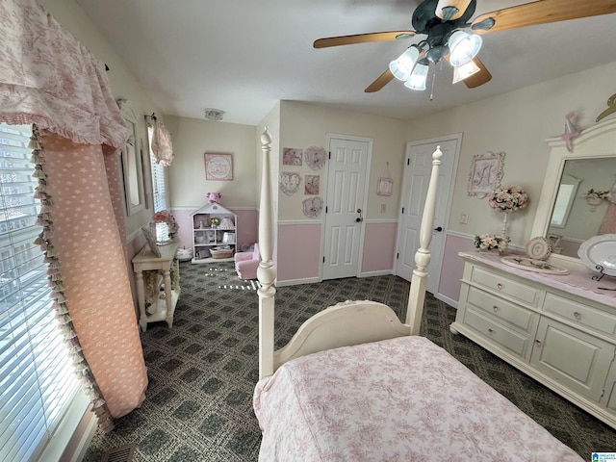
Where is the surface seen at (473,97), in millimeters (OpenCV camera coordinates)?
(1759, -1420, 2562)

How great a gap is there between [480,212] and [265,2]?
2750 mm

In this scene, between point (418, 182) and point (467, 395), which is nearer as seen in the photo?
point (467, 395)

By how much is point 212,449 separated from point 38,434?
2.53 feet

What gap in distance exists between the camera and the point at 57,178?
41.7 inches

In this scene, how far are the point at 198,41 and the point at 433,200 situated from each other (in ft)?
6.43

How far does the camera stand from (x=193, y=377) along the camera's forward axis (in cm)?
178

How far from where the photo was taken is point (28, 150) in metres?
1.01

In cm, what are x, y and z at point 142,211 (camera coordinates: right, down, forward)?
(-178, -21, 259)

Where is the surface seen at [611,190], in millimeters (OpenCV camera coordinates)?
(2188, -295, 1733)

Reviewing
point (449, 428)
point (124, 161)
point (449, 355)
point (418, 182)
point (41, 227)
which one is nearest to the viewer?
point (449, 428)

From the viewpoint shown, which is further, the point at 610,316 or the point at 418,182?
the point at 418,182

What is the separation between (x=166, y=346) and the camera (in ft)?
6.85

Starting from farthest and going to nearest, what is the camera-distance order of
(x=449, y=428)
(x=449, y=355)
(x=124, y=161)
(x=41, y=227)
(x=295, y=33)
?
(x=124, y=161), (x=295, y=33), (x=449, y=355), (x=41, y=227), (x=449, y=428)

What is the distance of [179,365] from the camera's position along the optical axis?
1890 mm

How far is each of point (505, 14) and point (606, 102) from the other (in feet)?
5.29

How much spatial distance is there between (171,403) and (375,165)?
11.3 feet

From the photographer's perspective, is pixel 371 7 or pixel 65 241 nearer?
pixel 65 241

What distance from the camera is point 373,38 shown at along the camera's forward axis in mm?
1227

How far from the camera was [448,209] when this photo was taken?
3.02 meters

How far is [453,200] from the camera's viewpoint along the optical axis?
296 cm

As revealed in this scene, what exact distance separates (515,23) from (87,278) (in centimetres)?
233

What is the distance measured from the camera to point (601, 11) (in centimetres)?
92
